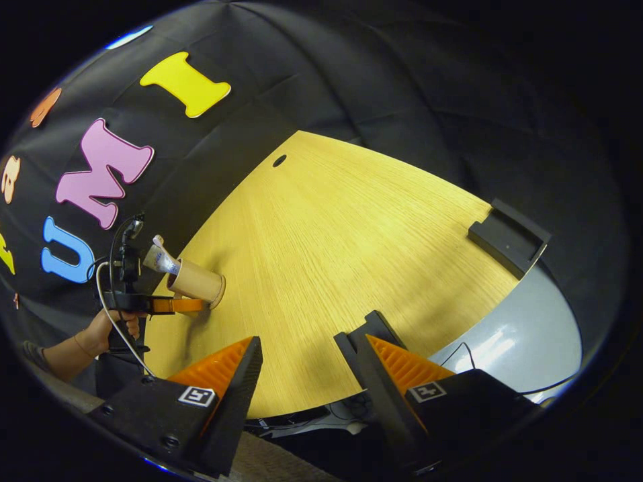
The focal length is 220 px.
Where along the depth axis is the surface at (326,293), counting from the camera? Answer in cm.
About 24.6 cm from the camera.
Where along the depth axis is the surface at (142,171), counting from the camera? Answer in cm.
About 47.8 cm from the camera.
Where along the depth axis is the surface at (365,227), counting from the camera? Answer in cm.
About 26.3 cm from the camera.
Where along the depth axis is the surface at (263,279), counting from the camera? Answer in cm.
About 34.1 cm from the camera.
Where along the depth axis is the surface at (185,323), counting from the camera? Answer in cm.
About 44.8 cm from the camera.
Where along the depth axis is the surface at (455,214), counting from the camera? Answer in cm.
About 19.1 cm from the camera.
